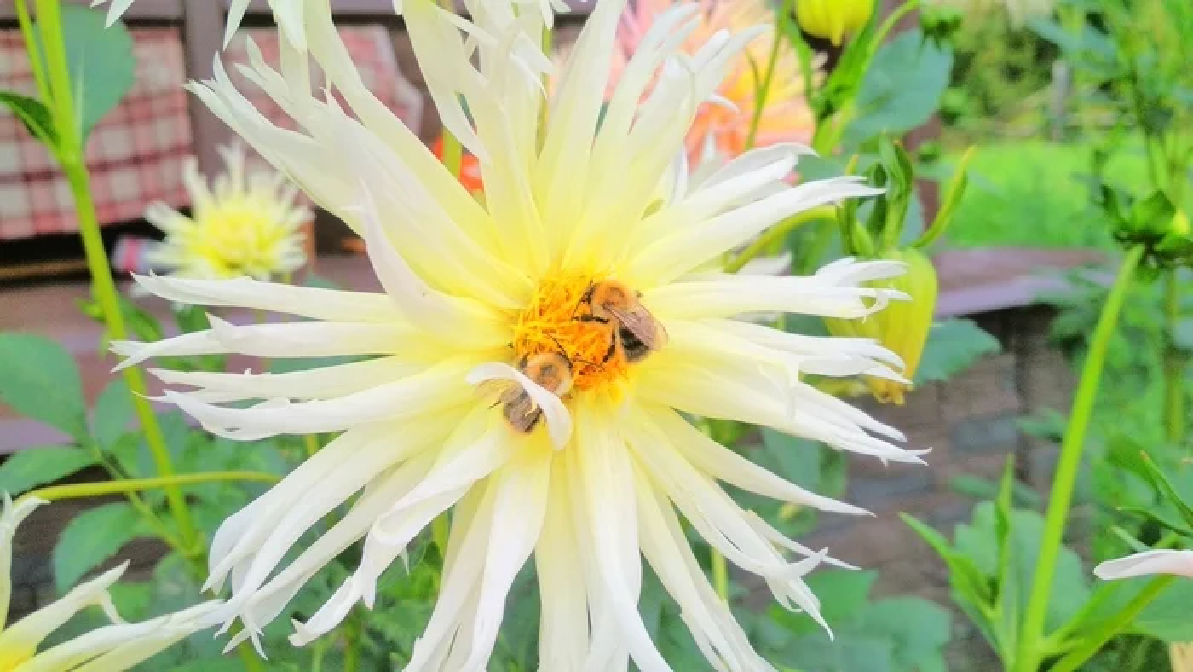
| closer one (point (45, 529), the green stem at (144, 485)) | The green stem at (144, 485). |
| depth at the dahlia petal at (334, 410) | 32.3 cm. |
| the white dahlia flower at (232, 224) observed depth | 62.3 cm. |
| d(the white dahlia flower at (232, 224), the green stem at (144, 485)) | 27.7 cm. |
| camera depth of the unopened flower bud at (899, 321) | 40.9 cm. |
